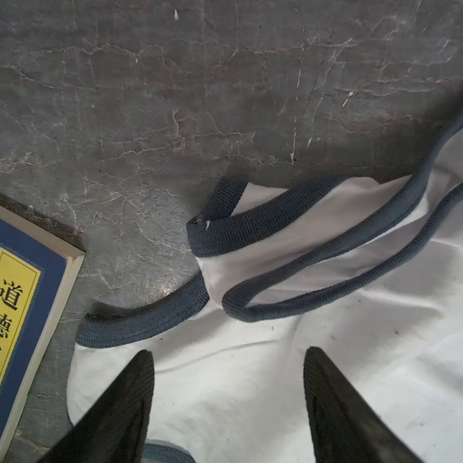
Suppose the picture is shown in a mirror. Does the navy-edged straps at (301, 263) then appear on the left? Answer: yes
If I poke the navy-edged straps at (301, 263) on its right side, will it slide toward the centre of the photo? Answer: yes
